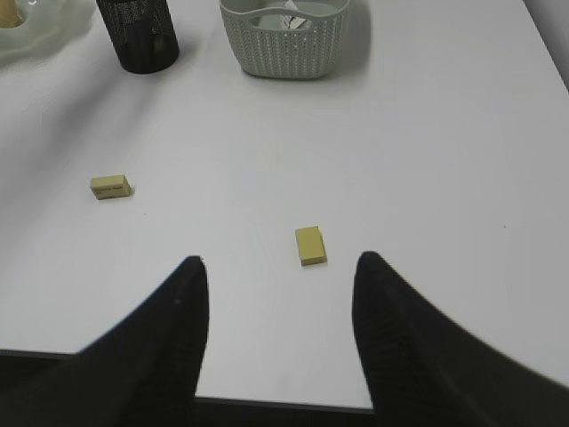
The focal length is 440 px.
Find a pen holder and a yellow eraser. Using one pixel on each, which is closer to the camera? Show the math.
Pen holder: pixel (139, 24), depth ~ 50.7 cm
Yellow eraser: pixel (308, 237), depth ~ 37.6 cm
Compare the depths: 37.6 < 50.7
Closer to the camera: yellow eraser
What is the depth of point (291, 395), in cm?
31.1
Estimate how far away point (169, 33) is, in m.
0.541
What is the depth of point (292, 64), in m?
0.503
